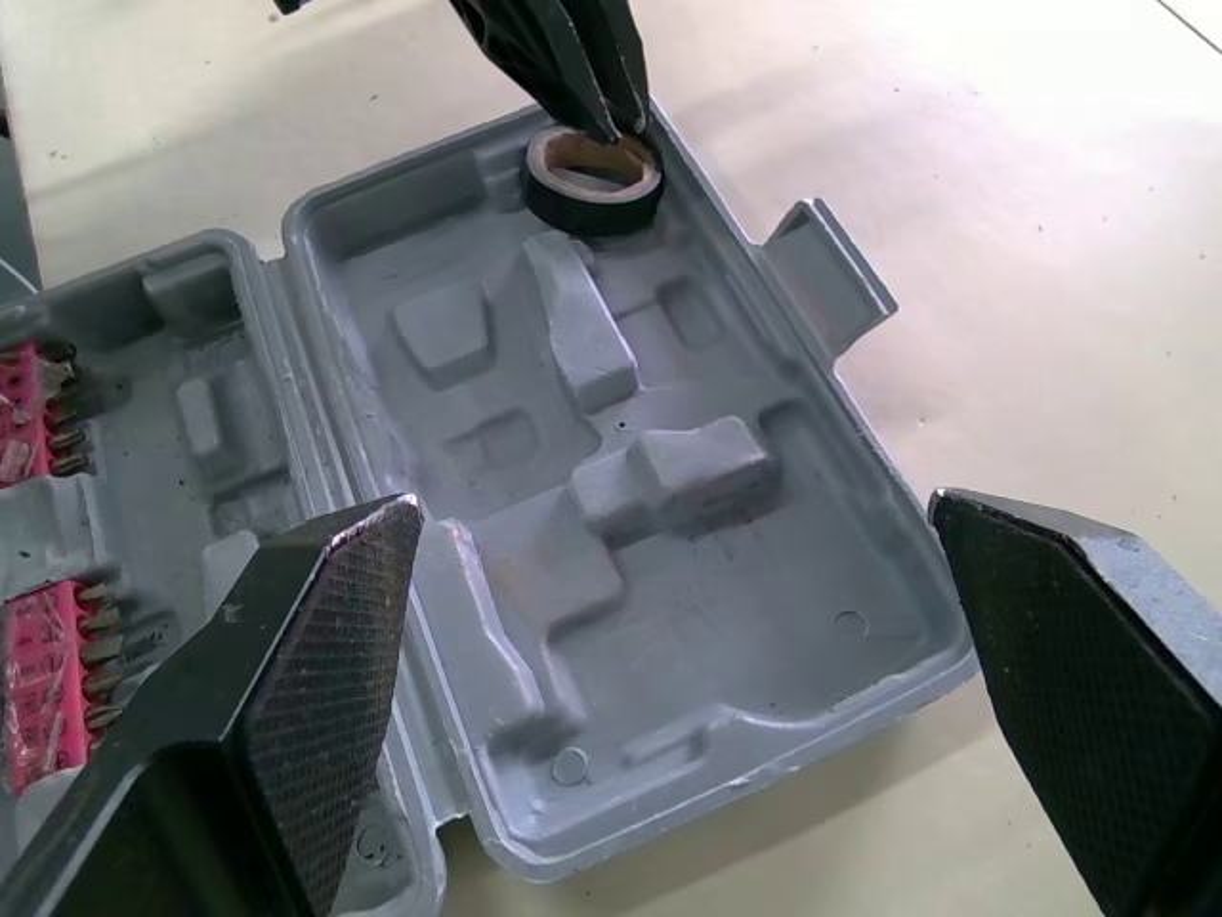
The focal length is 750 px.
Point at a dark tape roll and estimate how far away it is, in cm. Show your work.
Pixel: (621, 205)
Edge pixels: (524, 175), (660, 194)
Span in pixels = sqrt((660 - 524)**2 + (194 - 175)**2) = 137 px
Actual span ~ 4.0 cm
Depth = focal length * actual span / span in pixels = 750 * 4.0 / 137 = 21.9 cm
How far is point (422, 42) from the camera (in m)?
0.276
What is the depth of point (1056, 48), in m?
0.256
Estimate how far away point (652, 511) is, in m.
0.188
